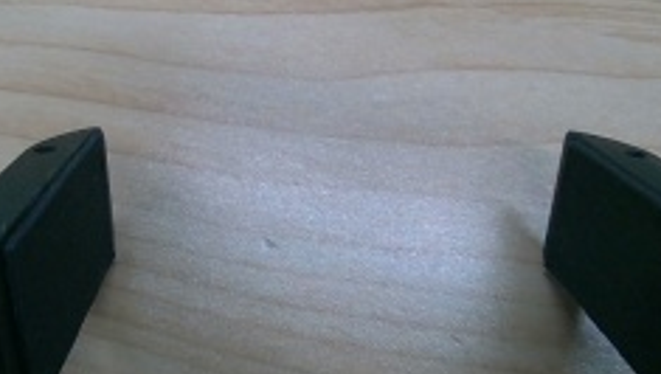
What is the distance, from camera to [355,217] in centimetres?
10.9

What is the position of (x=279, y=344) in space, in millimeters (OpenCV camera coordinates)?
(-8, 25, 99)

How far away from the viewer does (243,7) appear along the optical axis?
4.90 inches

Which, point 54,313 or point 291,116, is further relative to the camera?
point 291,116

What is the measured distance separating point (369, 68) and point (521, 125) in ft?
0.101

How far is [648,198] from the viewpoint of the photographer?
7.5cm

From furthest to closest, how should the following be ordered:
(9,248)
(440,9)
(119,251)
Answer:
(440,9) → (119,251) → (9,248)

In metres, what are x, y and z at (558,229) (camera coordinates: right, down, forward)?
(0.035, 0.006, 0.098)

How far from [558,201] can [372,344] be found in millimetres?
36

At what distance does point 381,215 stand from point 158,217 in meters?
0.039

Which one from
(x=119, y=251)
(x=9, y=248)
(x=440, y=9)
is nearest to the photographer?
(x=9, y=248)

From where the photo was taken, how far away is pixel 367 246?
0.350 ft

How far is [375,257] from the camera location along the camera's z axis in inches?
4.18

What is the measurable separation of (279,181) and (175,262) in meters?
0.023

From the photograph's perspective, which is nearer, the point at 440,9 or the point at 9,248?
the point at 9,248

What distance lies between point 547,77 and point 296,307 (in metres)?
0.068

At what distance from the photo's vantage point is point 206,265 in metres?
0.103

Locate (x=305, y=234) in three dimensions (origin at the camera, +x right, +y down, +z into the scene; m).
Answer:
(-0.005, 0.008, 0.106)

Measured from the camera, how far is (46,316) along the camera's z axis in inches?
2.71

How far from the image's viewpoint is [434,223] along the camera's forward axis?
109mm

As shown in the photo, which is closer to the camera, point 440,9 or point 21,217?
point 21,217

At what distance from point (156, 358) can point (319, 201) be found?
0.124 feet

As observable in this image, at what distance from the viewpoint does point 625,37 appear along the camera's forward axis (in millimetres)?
130
